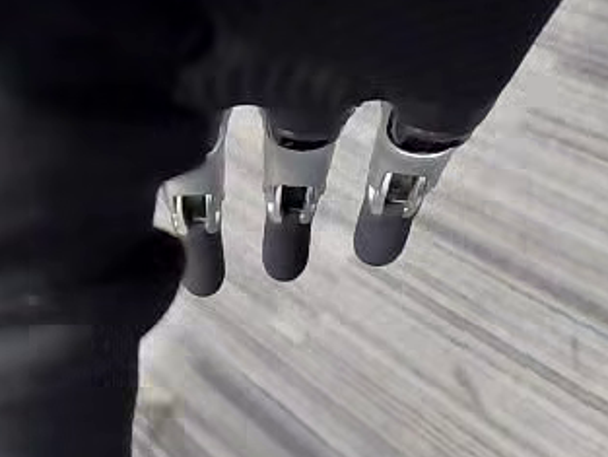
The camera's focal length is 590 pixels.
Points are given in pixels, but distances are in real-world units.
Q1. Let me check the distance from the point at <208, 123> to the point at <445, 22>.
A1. The distance separating the point at <208, 123> and the point at <445, 22> is roughly 33mm.

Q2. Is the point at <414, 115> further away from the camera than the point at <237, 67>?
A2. yes

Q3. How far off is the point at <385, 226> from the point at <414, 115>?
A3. The point at <385, 226> lies at a distance from the point at <414, 115> of about 63mm.

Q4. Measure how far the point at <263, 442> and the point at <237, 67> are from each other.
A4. The distance of the point at <263, 442> from the point at <237, 67> is about 712mm.

